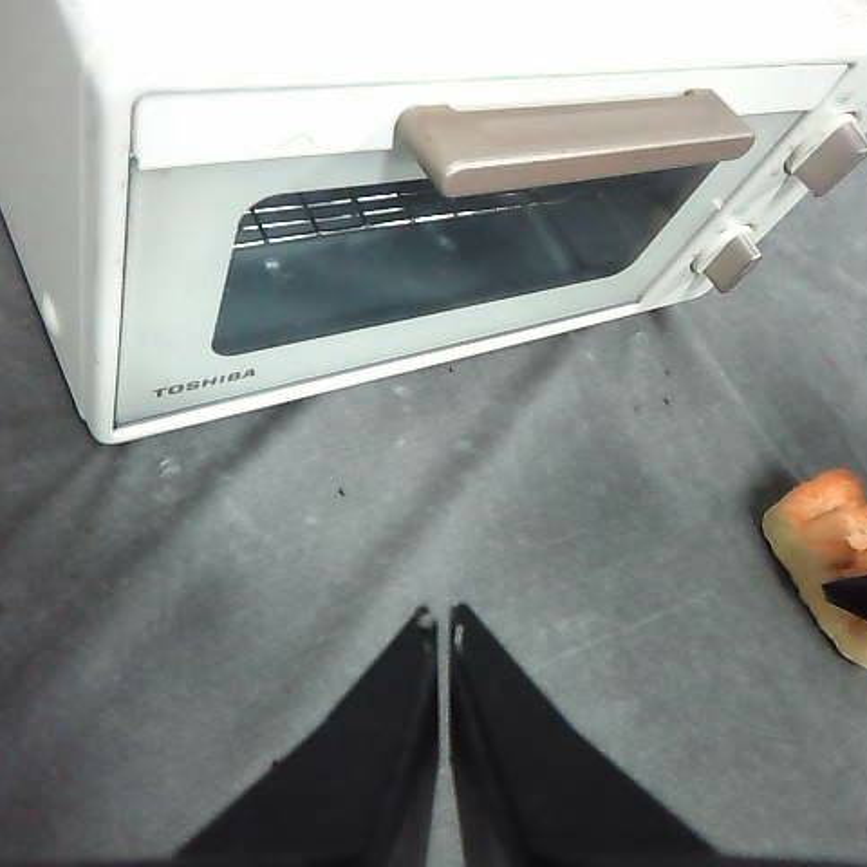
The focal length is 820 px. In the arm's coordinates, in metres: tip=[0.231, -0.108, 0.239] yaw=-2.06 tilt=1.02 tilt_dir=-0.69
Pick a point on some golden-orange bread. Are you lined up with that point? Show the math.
Golden-orange bread: at (822, 528)
Spot straight below the gripper: (264, 844)
Error right in the picture ≈ 0.266 m
Error up in the picture ≈ 0.155 m
Picture right, in the arm's axes = (cos(yaw), sin(yaw)) = (cos(-2.06), sin(-2.06)) = (-0.470, -0.883)
Picture up, in the arm's axes = (-sin(yaw), cos(yaw)) = (0.883, -0.470)
Move = error right × picture right + error up × picture up = 0.266 × (-0.470, -0.883) + 0.155 × (0.883, -0.470) = (0.012, -0.308) m
Target = tip + move = (0.231, -0.108) + (0.012, -0.308) = (0.243, -0.416) m
Distance to move = √(0.012² + (-0.308)²) = 0.308 m
Lined up (within 0.02 m)? 0.308 ≥ 0.02, so no
